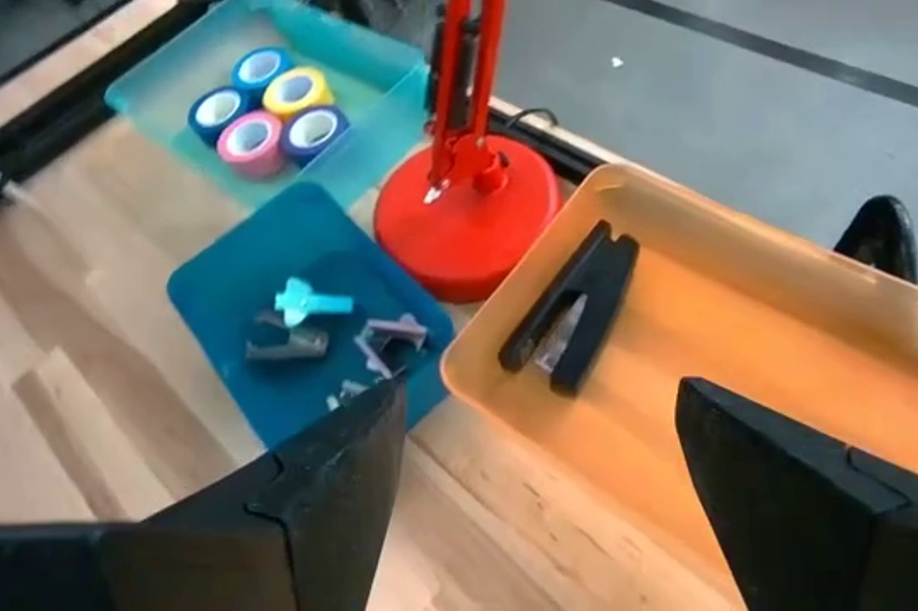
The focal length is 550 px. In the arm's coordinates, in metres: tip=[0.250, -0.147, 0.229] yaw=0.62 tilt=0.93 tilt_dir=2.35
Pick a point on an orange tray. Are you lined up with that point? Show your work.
Orange tray: at (757, 314)
Where the gripper would land if lowered vertically: (603, 559)
Gap right in the image ≈ 0.114 m
Gap up in the image ≈ 0.145 m
Image right, in the arm's axes = (cos(yaw), sin(yaw)) = (cos(0.62), sin(0.62)) = (0.814, 0.581)
Image up, in the arm's axes = (-sin(yaw), cos(yaw)) = (-0.581, 0.814)
Move = gap right · image right + gap up · image up = 0.114 · (0.814, 0.581) + 0.145 · (-0.581, 0.814) = (0.009, 0.184) m
Target = tip + move = (0.250, -0.147) + (0.009, 0.184) = (0.259, 0.037) m
Distance to move = √(0.009² + 0.184²) = 0.184 m
Lined up (within 0.02 m)? 0.184 ≥ 0.02, so no
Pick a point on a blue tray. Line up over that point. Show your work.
Blue tray: at (300, 239)
Where the gripper would land if lowered vertically: (603, 559)
Gap right in the image ≈ -0.208 m
Gap up in the image ≈ 0.226 m
Image right, in the arm's axes = (cos(yaw), sin(yaw)) = (cos(0.62), sin(0.62)) = (0.814, 0.581)
Image up, in the arm's axes = (-sin(yaw), cos(yaw)) = (-0.581, 0.814)
Move = gap right · image right + gap up · image up = -0.208 · (0.814, 0.581) + 0.226 · (-0.581, 0.814) = (-0.301, 0.063) m
Target = tip + move = (0.250, -0.147) + (-0.301, 0.063) = (-0.051, -0.084) m
Distance to move = √((-0.301)² + 0.063²) = 0.308 m
Lined up before the move (within 0.02 m)? 0.308 ≥ 0.02, so no
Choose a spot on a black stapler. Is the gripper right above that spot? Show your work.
Black stapler: at (579, 302)
Where the gripper would land if lowered vertically: (603, 559)
Gap right in the image ≈ 0.001 m
Gap up in the image ≈ 0.149 m
Image right, in the arm's axes = (cos(yaw), sin(yaw)) = (cos(0.62), sin(0.62)) = (0.814, 0.581)
Image up, in the arm's axes = (-sin(yaw), cos(yaw)) = (-0.581, 0.814)
Move = gap right · image right + gap up · image up = 0.001 · (0.814, 0.581) + 0.149 · (-0.581, 0.814) = (-0.086, 0.122) m
Target = tip + move = (0.250, -0.147) + (-0.086, 0.122) = (0.164, -0.025) m
Distance to move = √((-0.086)² + 0.122²) = 0.149 m
Lined up (within 0.02 m)? 0.149 ≥ 0.02, so no
